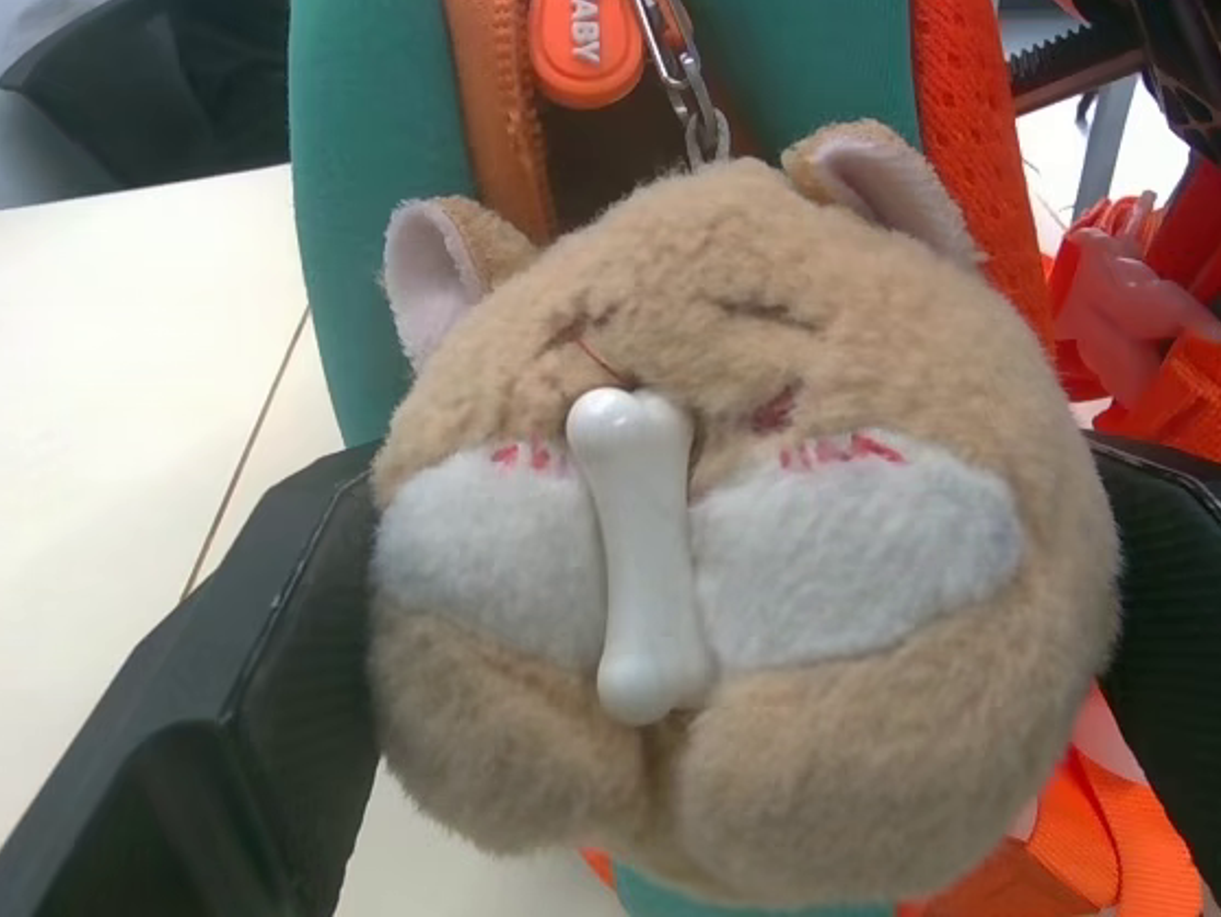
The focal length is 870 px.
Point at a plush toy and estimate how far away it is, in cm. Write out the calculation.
Pixel: (734, 526)
Opposite edges: (374, 504), (1111, 520)
Apparent size = sqrt((1111 - 374)^2 + (520 - 504)^2) = 737 px
Physical size ≈ 6.2 cm
Depth = focal length * physical size / apparent size = 870 * 6.2 / 737 = 7.3 cm
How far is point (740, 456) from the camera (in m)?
0.068
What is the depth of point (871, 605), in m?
0.063
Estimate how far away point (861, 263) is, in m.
0.075
